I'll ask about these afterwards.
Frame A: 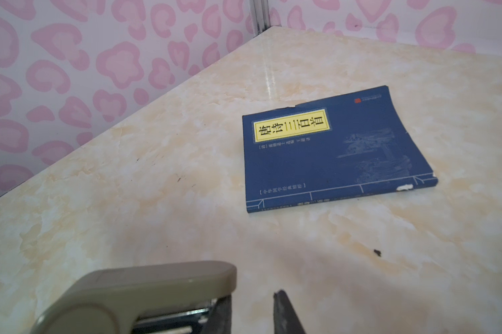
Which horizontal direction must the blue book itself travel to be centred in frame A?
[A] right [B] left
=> [B] left
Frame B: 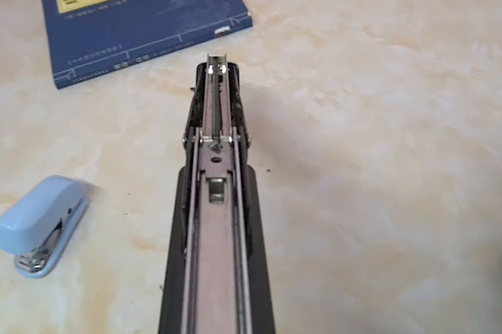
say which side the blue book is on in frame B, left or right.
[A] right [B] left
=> [B] left
